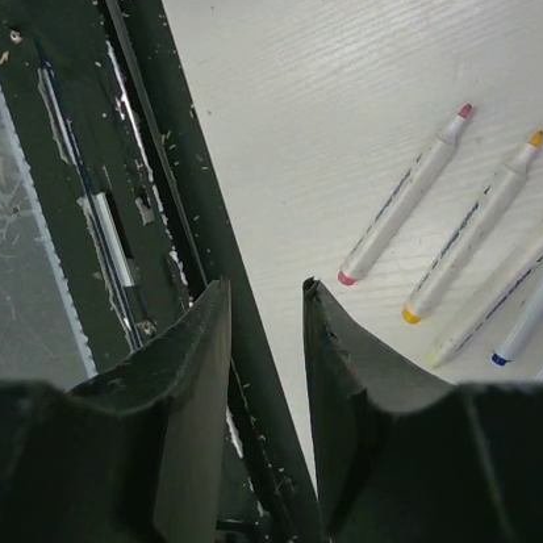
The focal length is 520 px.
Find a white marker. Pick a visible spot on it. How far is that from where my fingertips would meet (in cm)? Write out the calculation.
Where the fingertips would meet: at (267, 287), depth ≈ 14.9 cm
White marker: at (433, 161), depth ≈ 24.7 cm
Forward = object depth - fingertip depth = 24.7 - 14.9 = 9.8 cm
Right of the fingertips ≈ 7.9 cm
Down from the fingertips ≈ -5.0 cm
Distance = √(forward² + right² + down²) = √(9.8² + 7.9² + (-5.0)²) = 13.5 cm
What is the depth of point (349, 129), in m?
0.271
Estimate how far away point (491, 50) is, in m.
0.232
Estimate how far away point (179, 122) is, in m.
0.340
